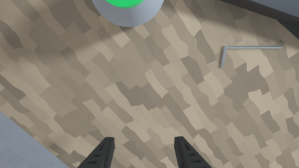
Seen from the camera, which is farther off, the spot at 278,81 or the spot at 233,151?
Answer: the spot at 233,151
What distance is the hex key at pixel 246,47 from the camera at?
Answer: 19.6 cm
How far apart are the spot at 12,25 and the hex key at pixel 246,47 in real space, point to point?
Answer: 26.4 cm
